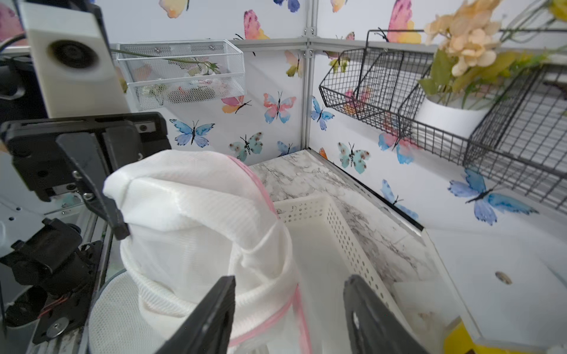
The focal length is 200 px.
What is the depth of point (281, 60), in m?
0.720
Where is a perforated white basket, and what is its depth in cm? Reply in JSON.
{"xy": [192, 67], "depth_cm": 54.1}
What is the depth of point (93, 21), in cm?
10.4
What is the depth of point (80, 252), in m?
0.418
